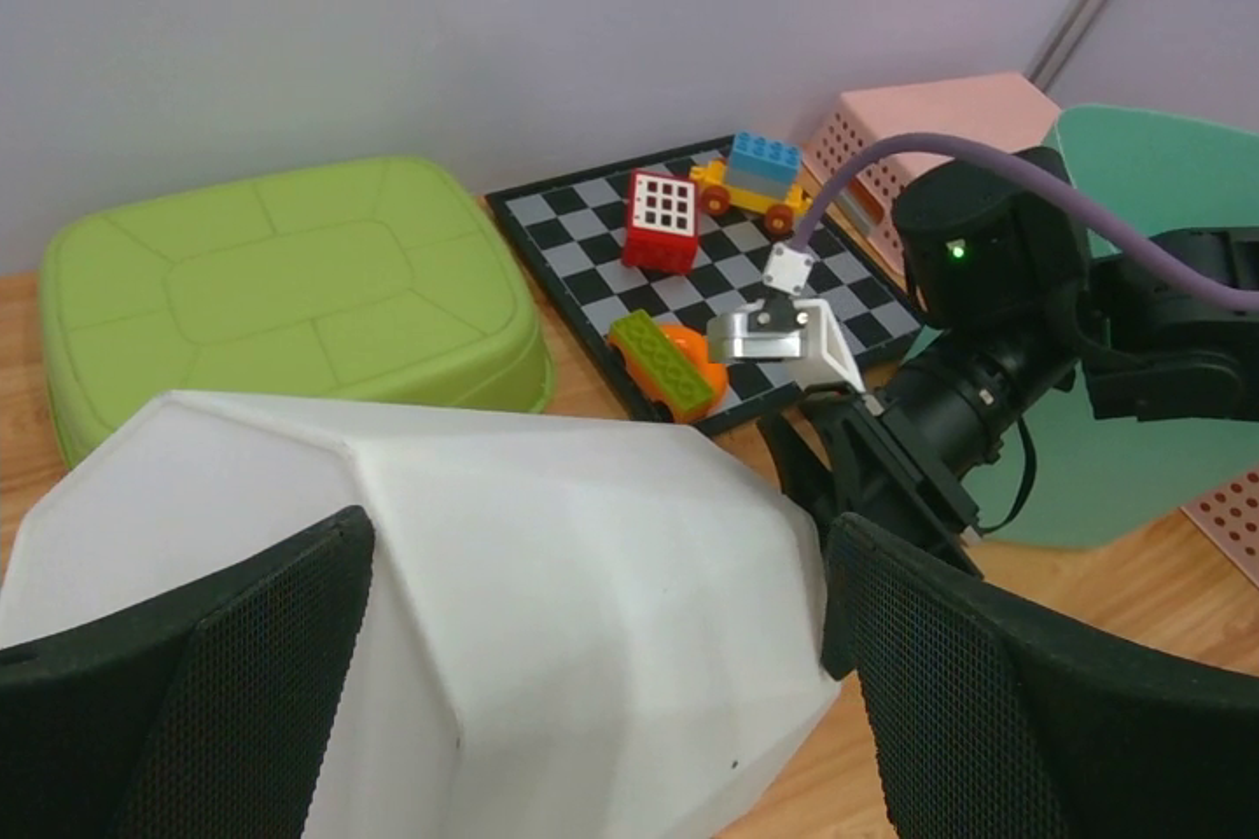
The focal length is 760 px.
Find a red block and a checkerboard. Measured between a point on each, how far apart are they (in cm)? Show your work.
Red block: pixel (658, 249), depth ≈ 66.5 cm
Checkerboard: pixel (560, 217), depth ≈ 70.3 cm
Gap in the image plane ≈ 9.6 cm
Depth gap = 70.3 − 66.5 = 3.8 cm
Total distance = √(gap in the image plane² + depth gap²) = √(9.6² + 3.8²) = 10.3 cm
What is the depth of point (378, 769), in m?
0.15
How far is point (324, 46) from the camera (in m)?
0.56
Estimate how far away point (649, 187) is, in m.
0.69
